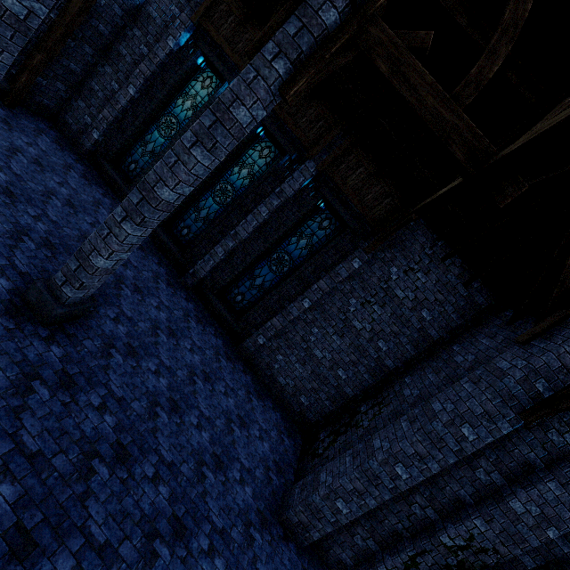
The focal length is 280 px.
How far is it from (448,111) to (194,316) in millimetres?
7979

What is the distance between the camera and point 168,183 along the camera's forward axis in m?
4.34

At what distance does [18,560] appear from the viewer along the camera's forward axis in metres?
3.10

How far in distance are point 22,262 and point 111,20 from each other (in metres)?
8.45

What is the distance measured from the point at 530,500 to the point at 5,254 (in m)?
10.7

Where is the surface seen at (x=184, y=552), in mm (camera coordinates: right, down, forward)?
(-1553, 4149, 4418)

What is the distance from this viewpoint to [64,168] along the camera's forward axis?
8727mm

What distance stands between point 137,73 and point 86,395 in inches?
388

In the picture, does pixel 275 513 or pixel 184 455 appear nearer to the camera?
pixel 184 455

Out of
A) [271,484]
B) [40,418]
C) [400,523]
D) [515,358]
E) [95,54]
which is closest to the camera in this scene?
[40,418]

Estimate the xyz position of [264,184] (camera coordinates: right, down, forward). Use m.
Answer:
(-0.64, -3.19, 9.06)

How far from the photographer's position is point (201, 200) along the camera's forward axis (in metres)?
9.77

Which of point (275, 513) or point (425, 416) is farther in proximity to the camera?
point (275, 513)

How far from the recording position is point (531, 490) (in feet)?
17.1

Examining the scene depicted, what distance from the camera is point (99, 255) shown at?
4.68 meters

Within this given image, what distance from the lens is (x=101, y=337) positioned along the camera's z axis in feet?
19.0

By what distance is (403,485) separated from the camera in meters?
5.65

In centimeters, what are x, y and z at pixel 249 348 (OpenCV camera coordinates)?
(-117, 211, 945)

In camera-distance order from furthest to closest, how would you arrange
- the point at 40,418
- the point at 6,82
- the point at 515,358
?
the point at 6,82
the point at 515,358
the point at 40,418

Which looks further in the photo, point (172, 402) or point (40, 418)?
point (172, 402)

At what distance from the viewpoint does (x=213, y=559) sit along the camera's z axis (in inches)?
184

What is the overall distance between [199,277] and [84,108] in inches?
278

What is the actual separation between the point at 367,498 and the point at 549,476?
331cm
